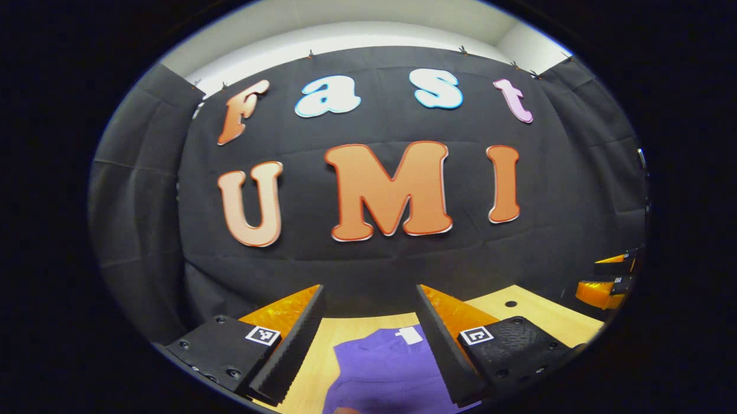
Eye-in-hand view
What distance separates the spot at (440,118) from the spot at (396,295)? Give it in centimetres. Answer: 75.3 cm
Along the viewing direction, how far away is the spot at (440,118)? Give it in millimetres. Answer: 568 mm
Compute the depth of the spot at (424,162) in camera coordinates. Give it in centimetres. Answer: 56.8 cm
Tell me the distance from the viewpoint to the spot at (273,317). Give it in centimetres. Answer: 8.1 cm
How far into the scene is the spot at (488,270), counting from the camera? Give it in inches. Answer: 24.1 in
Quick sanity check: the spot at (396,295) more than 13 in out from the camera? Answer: yes
